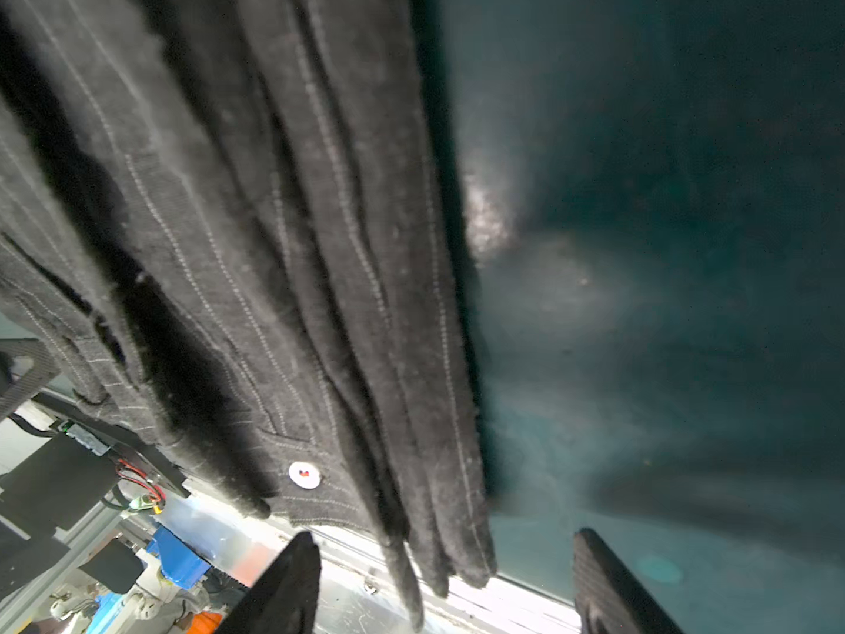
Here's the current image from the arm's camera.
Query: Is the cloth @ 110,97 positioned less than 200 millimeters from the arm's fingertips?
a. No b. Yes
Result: b
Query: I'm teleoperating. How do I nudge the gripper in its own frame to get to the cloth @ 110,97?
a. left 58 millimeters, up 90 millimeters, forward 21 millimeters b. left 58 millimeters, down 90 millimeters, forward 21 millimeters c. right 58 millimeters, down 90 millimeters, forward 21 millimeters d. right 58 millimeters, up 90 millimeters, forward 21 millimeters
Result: a
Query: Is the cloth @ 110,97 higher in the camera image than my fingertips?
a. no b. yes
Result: b
